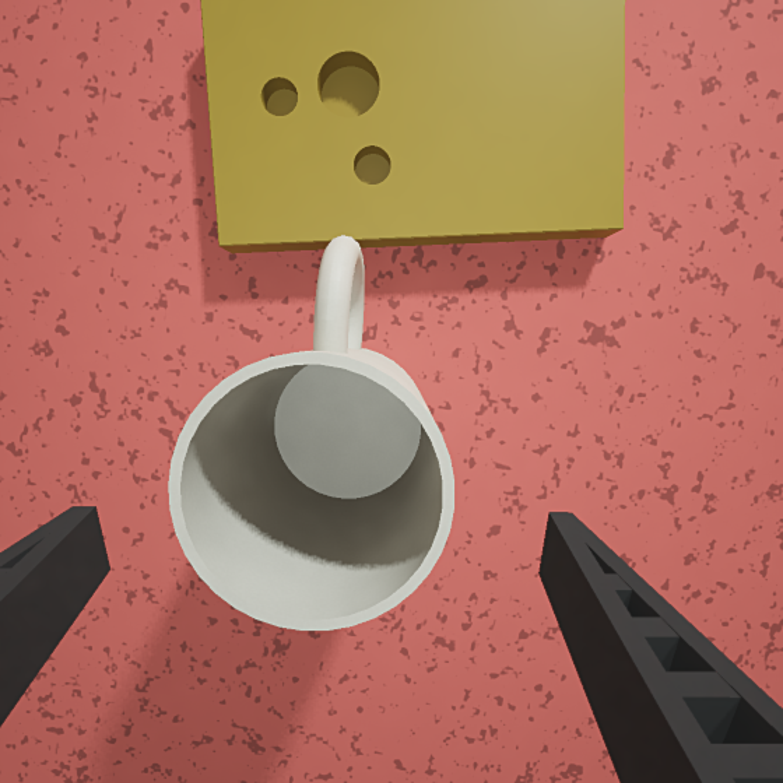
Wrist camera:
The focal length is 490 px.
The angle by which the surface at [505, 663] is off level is 0°.
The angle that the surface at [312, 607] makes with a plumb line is 0°.
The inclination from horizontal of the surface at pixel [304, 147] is 0°.
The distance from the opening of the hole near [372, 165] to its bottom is 1cm.
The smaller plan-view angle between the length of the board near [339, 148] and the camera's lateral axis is 2°.
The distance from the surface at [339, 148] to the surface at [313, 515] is 15cm.
